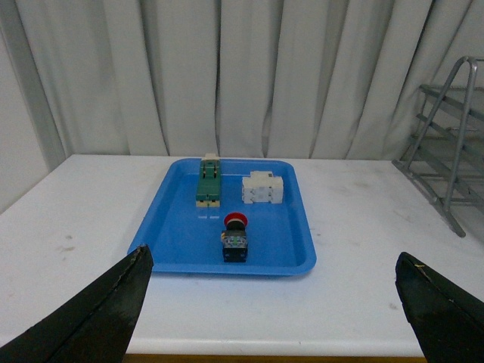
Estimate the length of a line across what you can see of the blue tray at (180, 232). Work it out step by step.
Actual size ≈ 26.8 cm
Edge pixels: (145, 214), (306, 219)
Size in pixels = √((306 − 145)² + (219 − 214)²) = 161 px
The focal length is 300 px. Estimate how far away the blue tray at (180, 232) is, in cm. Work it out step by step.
Depth = focal length × actual size / size in pixels = 300 × 26.8 / 161 = 49.9 cm
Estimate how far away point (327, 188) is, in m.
0.645
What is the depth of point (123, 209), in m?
0.572
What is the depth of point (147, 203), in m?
0.590
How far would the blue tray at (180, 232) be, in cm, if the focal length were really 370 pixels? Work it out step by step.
Depth = focal length × actual size / size in pixels = 370 × 26.8 / 161 = 61.6 cm
